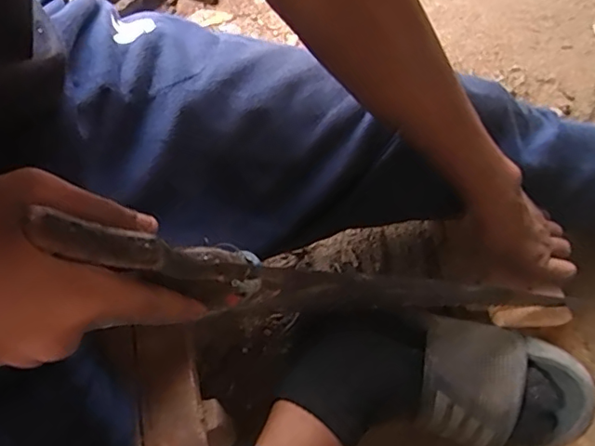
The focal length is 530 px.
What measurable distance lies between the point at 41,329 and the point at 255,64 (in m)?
0.260

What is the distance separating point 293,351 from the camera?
51.3 centimetres

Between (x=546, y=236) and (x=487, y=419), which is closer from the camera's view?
(x=487, y=419)

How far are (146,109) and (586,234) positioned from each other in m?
0.461

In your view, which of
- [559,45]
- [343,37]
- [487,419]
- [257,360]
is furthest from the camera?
[559,45]

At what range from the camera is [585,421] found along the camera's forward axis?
419 mm

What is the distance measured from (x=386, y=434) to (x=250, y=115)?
0.326m

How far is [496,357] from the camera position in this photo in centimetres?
43.2

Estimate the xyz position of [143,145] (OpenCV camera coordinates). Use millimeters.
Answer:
(-104, -52, 355)

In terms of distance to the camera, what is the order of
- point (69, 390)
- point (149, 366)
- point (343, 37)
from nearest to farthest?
point (69, 390) < point (343, 37) < point (149, 366)

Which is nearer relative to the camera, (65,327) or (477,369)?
(65,327)

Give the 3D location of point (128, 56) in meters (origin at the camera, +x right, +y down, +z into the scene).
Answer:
(-0.117, -0.116, 0.365)

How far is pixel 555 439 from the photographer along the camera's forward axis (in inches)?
16.76

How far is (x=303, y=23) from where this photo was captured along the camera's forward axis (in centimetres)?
31.6

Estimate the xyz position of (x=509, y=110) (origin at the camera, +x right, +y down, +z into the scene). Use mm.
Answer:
(181, -97, 449)

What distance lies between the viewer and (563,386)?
42.1cm

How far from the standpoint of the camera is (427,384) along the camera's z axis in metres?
0.431

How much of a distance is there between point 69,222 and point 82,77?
0.505 feet

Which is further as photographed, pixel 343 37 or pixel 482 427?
pixel 482 427

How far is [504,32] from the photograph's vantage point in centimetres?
78.8

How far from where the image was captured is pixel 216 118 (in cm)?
37.4

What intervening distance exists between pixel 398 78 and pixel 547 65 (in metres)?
0.533

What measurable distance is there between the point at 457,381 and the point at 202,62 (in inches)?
12.64
